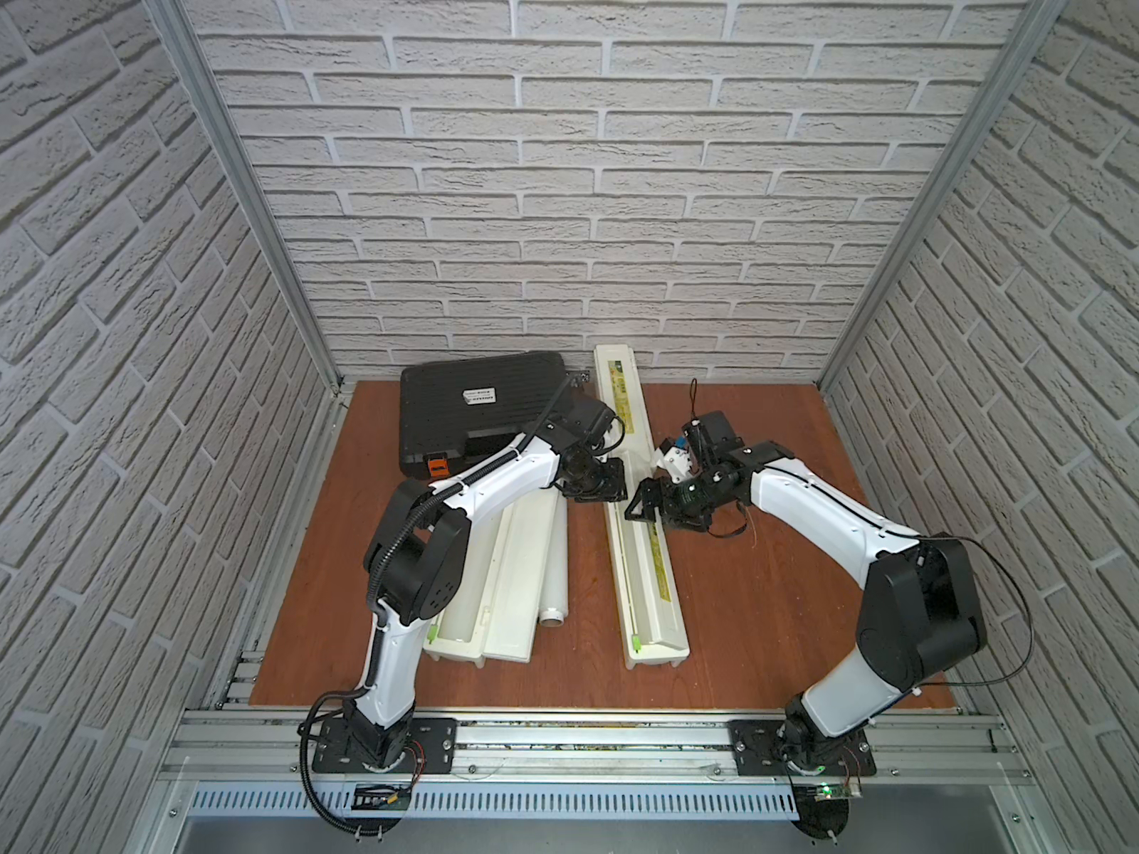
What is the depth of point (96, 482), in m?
0.61
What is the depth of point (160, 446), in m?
0.72
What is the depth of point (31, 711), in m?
0.55
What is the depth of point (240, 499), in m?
0.91
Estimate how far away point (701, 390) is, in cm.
123.5
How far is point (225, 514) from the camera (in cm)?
87.0
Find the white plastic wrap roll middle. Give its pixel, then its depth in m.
(555, 604), 0.848 m
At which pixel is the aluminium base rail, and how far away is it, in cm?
(511, 762), 74.4 cm
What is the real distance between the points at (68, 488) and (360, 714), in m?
0.42
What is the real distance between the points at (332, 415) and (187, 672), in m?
0.58
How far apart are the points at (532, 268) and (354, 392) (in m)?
0.52
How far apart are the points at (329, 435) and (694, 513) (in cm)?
81.9
